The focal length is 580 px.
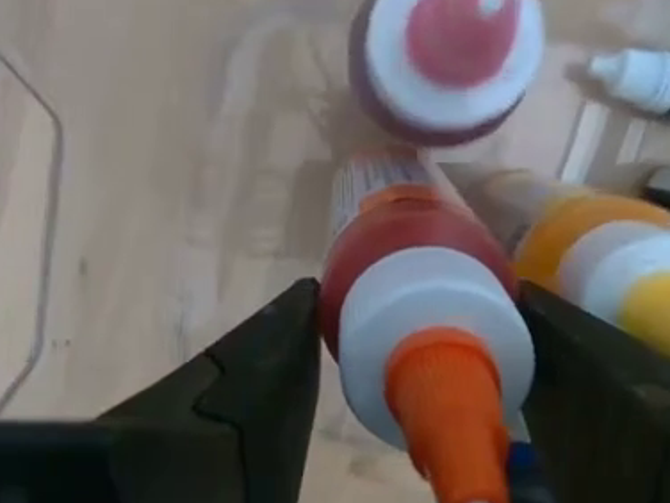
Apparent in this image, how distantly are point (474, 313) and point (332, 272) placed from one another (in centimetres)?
2.7

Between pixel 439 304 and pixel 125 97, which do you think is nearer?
pixel 439 304

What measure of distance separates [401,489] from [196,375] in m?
0.15

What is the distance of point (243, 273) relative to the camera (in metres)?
0.19

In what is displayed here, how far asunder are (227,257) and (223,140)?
0.126ft

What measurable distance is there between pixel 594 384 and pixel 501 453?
0.061ft

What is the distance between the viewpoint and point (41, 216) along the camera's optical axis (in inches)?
7.69

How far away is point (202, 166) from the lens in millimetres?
188

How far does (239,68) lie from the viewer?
18.2 centimetres

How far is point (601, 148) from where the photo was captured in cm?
17.8

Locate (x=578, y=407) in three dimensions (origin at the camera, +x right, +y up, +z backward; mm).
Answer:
(33, -21, -78)

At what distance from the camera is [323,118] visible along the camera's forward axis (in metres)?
0.18

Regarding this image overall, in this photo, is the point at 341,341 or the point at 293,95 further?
the point at 293,95

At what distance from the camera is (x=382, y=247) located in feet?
0.30

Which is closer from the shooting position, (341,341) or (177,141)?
(341,341)

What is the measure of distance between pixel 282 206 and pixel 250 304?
0.04 m

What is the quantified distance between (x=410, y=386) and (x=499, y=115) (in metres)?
0.04

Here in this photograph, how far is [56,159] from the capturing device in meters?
0.19

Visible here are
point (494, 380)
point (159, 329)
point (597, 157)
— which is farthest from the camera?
point (159, 329)

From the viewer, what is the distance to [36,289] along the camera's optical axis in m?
0.20

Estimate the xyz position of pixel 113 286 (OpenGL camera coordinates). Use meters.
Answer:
(-0.074, -0.012, -0.198)

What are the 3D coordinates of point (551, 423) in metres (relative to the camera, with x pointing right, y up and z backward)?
(0.033, -0.026, -0.088)

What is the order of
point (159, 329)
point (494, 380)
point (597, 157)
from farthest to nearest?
point (159, 329) > point (597, 157) > point (494, 380)
